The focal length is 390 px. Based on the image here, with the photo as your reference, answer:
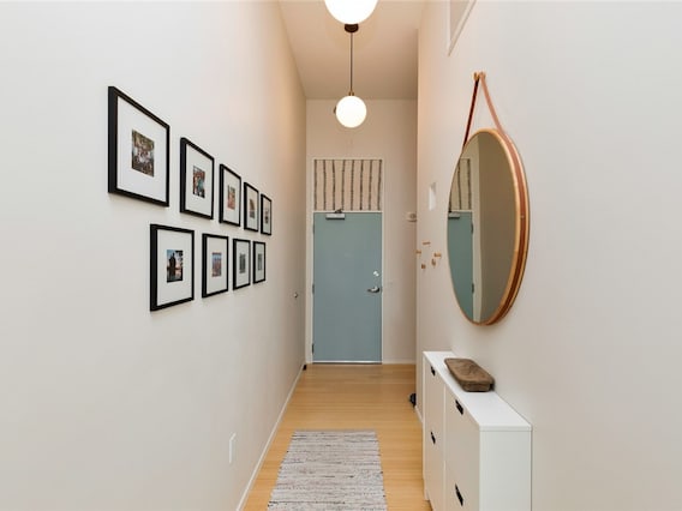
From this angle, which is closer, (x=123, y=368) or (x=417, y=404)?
(x=123, y=368)

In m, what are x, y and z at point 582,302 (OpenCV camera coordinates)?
(0.62, 0.12, 0.99)

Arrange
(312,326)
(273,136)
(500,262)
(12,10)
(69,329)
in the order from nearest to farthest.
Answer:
(12,10) < (69,329) < (500,262) < (273,136) < (312,326)

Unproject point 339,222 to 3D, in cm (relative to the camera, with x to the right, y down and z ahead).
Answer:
(-2, -42, 488)

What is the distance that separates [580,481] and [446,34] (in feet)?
7.87

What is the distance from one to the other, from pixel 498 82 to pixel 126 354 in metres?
1.61

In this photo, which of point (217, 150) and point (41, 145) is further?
point (217, 150)

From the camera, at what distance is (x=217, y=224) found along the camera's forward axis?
66.2 inches

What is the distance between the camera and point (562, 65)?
1090 mm

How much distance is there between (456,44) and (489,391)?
1806 mm

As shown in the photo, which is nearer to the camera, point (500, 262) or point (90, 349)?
point (90, 349)

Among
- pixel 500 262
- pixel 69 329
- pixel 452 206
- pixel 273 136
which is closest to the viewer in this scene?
pixel 69 329

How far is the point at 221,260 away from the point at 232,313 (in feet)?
1.03

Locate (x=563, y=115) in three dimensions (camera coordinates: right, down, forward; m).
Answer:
(0.63, -0.39, 1.08)

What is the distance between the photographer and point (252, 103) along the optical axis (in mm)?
2263

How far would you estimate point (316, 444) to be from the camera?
108 inches

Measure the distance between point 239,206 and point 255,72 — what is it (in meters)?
0.91

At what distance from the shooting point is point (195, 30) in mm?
1417

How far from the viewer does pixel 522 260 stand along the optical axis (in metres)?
1.32

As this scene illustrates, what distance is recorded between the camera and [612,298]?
0.88 metres

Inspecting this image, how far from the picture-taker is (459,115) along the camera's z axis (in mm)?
2068

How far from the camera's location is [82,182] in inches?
32.8

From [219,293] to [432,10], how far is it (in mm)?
2486
